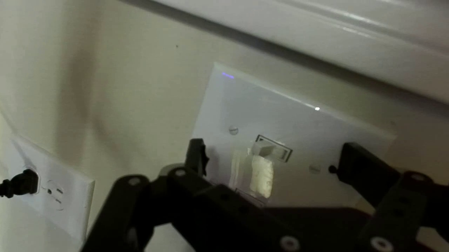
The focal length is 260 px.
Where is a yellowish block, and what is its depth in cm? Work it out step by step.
Location: (262, 176)
Edges: (251, 176), (273, 177)
Size in pixels = √((273 - 251)² + (177 - 176)²) = 22 px
Physical size ≈ 1.6 cm
Depth = focal length × physical size / size in pixels = 260 × 1.6 / 22 = 18.9 cm
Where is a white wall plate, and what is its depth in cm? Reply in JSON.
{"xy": [301, 130], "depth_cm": 16.6}
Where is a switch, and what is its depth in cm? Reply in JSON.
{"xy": [265, 149], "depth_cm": 17.8}
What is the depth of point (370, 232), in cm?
7.3
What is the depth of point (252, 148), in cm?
18.1
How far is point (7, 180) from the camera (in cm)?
26.3
